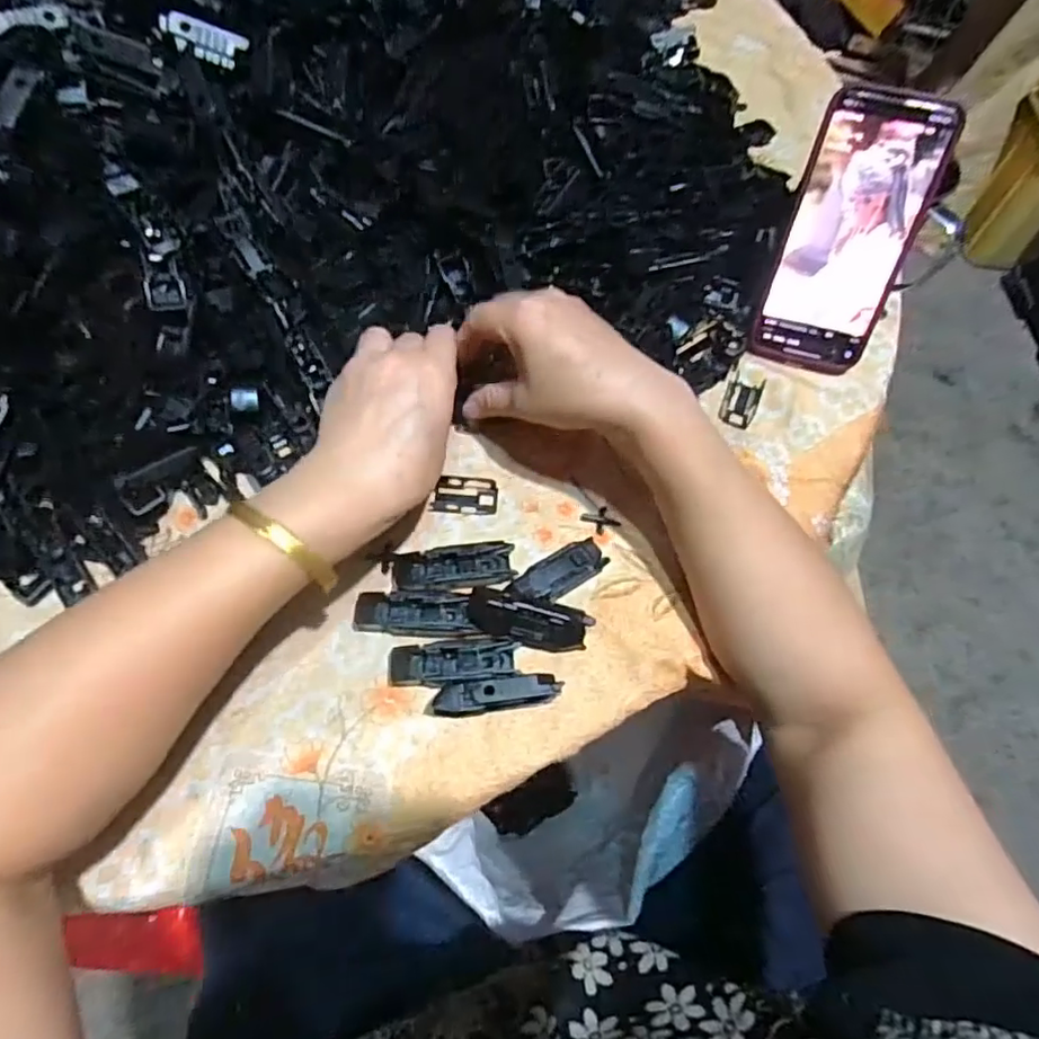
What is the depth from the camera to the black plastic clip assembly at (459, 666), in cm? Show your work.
Edge pixels: (387, 670), (514, 657)
Actual size across the line of sight ≈ 6.7 cm
Apparent size = sqrt((514 - 387)^2 + (670 - 657)^2) = 128 px
Focal length ≈ 640 px
Depth = focal length * actual size / apparent size = 640 * 6.7 / 128 = 33.5 cm
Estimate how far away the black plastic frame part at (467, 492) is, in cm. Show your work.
Edge pixels: (433, 493), (498, 498)
Actual size across the line of sight ≈ 4.0 cm
Apparent size = sqrt((498 - 433)^2 + (498 - 493)^2) = 65 px
Depth = focal length * actual size / apparent size = 640 * 4.0 / 65 = 39.4 cm
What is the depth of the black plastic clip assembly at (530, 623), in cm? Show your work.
Edge pixels: (467, 608), (586, 635)
Actual size across the line of sight ≈ 6.6 cm
Apparent size = sqrt((586 - 467)^2 + (635 - 608)^2) = 122 px
Depth = focal length * actual size / apparent size = 640 * 6.6 / 122 = 34.6 cm
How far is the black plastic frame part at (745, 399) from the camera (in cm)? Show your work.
Edge pixels: (751, 369), (731, 427)
Actual size across the line of sight ≈ 4.2 cm
Apparent size = sqrt((751 - 731)^2 + (427 - 369)^2) = 61 px
Depth = focal length * actual size / apparent size = 640 * 4.2 / 61 = 44.1 cm
